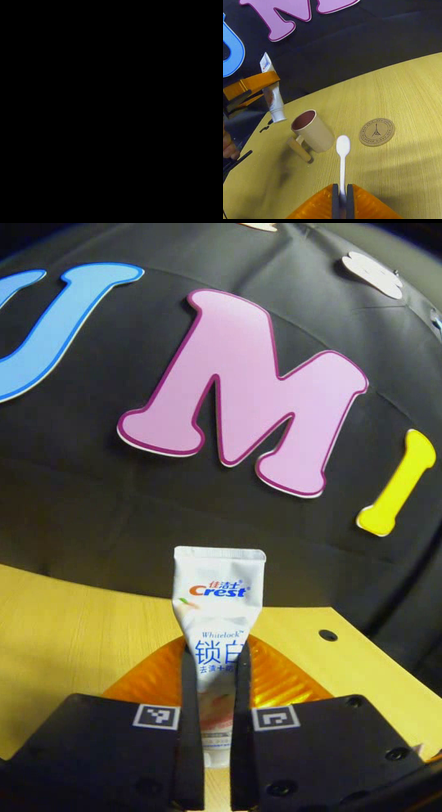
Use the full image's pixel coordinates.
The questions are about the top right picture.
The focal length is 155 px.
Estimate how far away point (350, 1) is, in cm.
35.9
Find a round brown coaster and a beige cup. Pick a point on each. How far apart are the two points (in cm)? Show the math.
Round brown coaster: at (376, 132), depth: about 36.4 cm
Beige cup: at (312, 130), depth: about 35.6 cm
Difference in the image plane: about 15.2 cm
Depth difference = 36.4 - 35.6 = 0.8 cm
Distance = sqrt(difference in the image plane^2 + depth difference^2) = sqrt(15.2^2 + 0.8^2) = 15.2 cm
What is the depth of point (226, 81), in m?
0.592
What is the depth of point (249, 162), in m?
0.560
